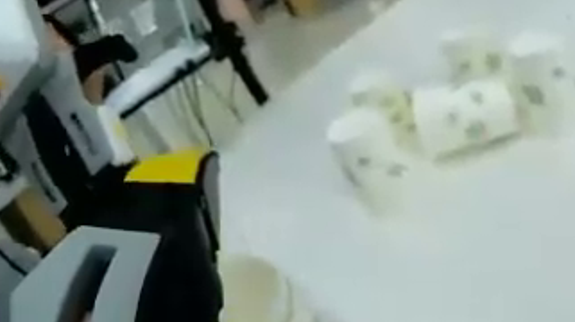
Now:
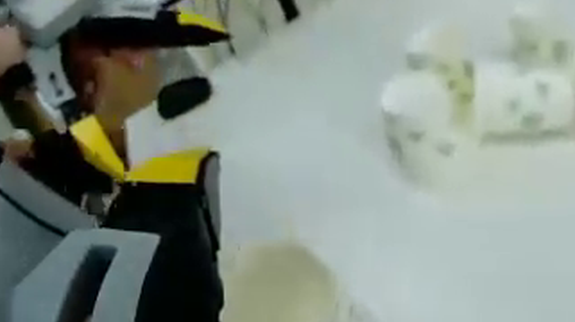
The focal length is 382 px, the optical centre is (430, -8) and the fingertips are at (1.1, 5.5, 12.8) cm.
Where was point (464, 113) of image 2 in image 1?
[415, 140]
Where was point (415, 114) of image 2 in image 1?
[359, 142]
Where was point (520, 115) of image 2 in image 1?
[462, 127]
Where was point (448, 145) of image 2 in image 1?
[397, 166]
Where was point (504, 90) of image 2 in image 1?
[441, 107]
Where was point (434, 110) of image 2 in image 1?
[378, 136]
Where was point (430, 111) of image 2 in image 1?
[374, 138]
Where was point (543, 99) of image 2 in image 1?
[480, 106]
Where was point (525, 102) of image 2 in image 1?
[464, 113]
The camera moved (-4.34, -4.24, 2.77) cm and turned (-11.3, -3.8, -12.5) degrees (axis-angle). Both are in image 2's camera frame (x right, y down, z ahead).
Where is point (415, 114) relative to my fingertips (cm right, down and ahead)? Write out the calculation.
Match in image 1: (359, 142)
Lens distortion: small
Corrected for the turn = (359, 142) rotated by (11.3, 3.8, 12.5) degrees = (367, 45)
Disparity in y = 45 - 114 = -69 px
Pixels from centre = 45 - (-8) = 53 px
Depth = (focal length × move down - pixels from centre × move ahead) / disparity = (382 × (-4.24) - 53 × 2.77) / (-69) = (-1619.68 - 146.81) / (-69) = -1766.49 / (-69) = 25.6 cm
Right of the camera ≈ -1.0 cm
Down from the camera ≈ 8.5 cm
Offset = (right, down, depth) - fingertips = (-1.0, 8.5, 25.6) - (1.1, 5.5, 12.8) = (-2.1, 3.0, 12.8) cm
Between the fingers? no
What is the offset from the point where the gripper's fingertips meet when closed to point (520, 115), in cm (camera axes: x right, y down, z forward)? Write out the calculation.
Match in image 1: (462, 127)
Lens distortion: small
Corrected for the turn = (462, 127) rotated by (11.3, 3.8, 12.5) degrees = (465, 54)
Disparity in y = 54 - 115 = -61 px
Pixels from centre = 54 - (-8) = 62 px
Depth = (focal length × move down - pixels from centre × move ahead) / disparity = (382 × (-4.24) - 62 × 2.77) / (-61) = (-1619.68 - 171.74) / (-61) = -1791.42 / (-61) = 29.4 cm
Right of the camera ≈ 7.3 cm
Down from the camera ≈ 10.0 cm
Offset = (right, down, depth) - fingertips = (7.3, 10.0, 29.4) - (1.1, 5.5, 12.8) = (6.2, 4.5, 16.6) cm
Between the fingers? no
